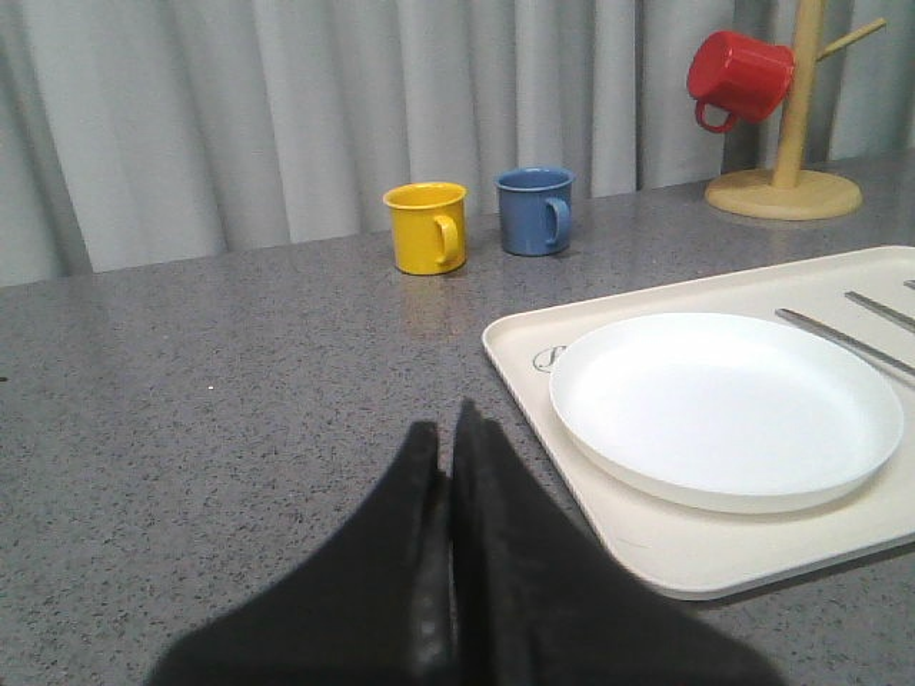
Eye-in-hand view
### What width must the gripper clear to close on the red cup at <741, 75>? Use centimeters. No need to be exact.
9 centimeters

